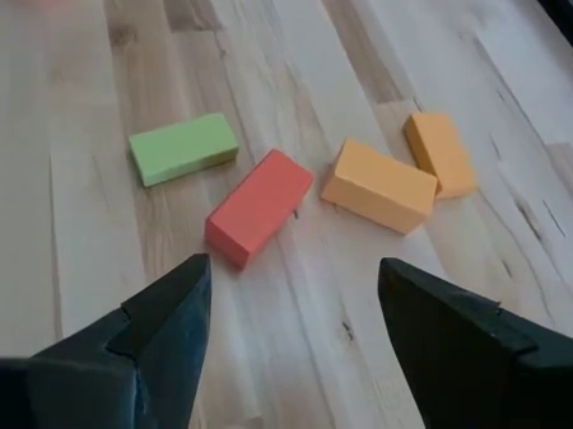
Would the red bar located at (260, 205) be too wide for fingers opened to 1 cm?
yes
width of the green bar located at (181, 148) more than 1 cm?
yes
Which direction must the green bar located at (181, 148) be moved, horizontally, to be centred in the photograph?
right
